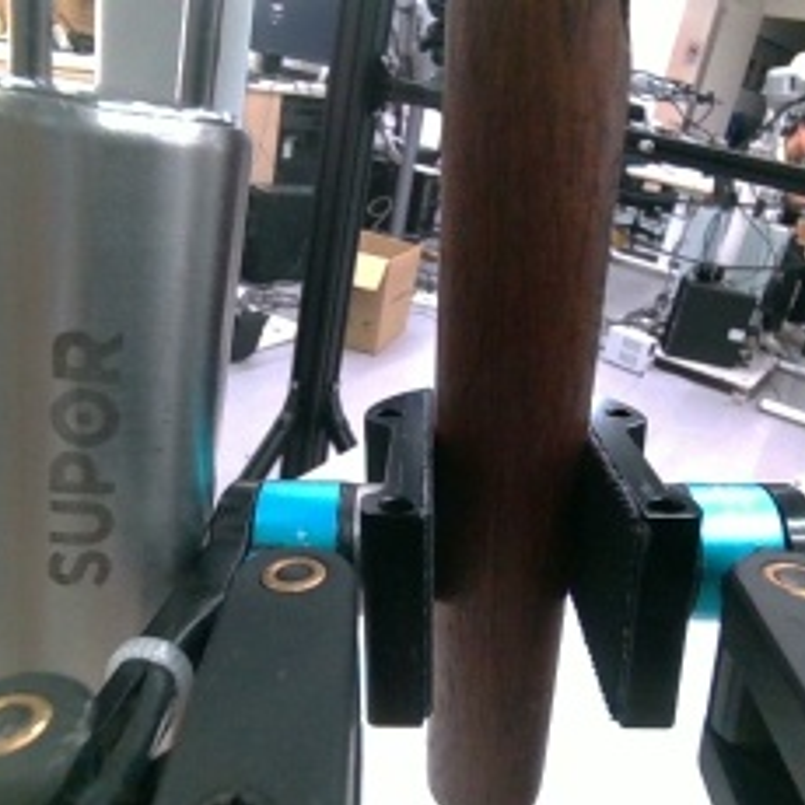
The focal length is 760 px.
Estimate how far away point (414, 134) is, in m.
3.913
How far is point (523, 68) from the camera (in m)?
0.072
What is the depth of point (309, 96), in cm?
361.7
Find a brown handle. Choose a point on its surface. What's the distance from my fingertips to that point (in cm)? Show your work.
Where the fingertips would meet: pixel (488, 468), depth ≈ 11.4 cm
Brown handle: pixel (540, 50), depth ≈ 7.2 cm
Ahead = object depth - fingertip depth = 7.2 - 11.4 = -4.2 cm
Right of the fingertips ≈ 0.1 cm
Down from the fingertips ≈ -4.2 cm
Total distance = √(ahead² + right² + down²) = √((-4.2)² + 0.1² + (-4.2)²) = 5.9 cm
